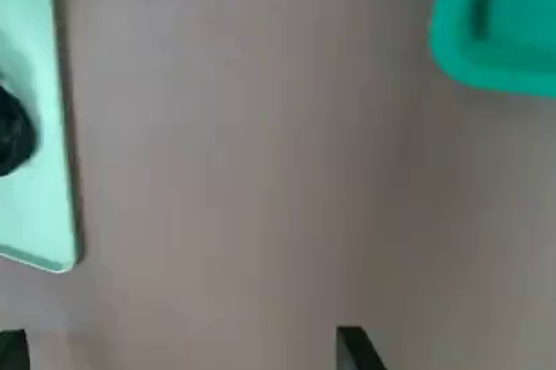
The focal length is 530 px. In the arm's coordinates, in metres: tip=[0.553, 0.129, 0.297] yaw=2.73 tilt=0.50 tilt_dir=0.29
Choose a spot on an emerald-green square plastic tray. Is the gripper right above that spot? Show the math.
Emerald-green square plastic tray: pixel (541, 8)
Going straight down, the gripper lands at: (352, 69)
Gap right in the picture ≈ 0.117 m
Gap up in the picture ≈ 0.053 m
Picture right, in the arm's axes = (cos(yaw), sin(yaw)) = (cos(2.73), sin(2.73)) = (-0.916, 0.400)
Picture up, in the arm's axes = (-sin(yaw), cos(yaw)) = (-0.400, -0.916)
Move = gap right * picture right + gap up * picture up = 0.117 * (-0.916, 0.400) + 0.053 * (-0.400, -0.916) = (-0.128, -0.002) m
New position = tip + move = (0.553, 0.129) + (-0.128, -0.002) = (0.425, 0.127) m
Length of the move = sqrt((-0.128)^2 + (-0.002)^2) = 0.128 m
Lined up (within 0.02 m)? 0.128 >= 0.02, so no
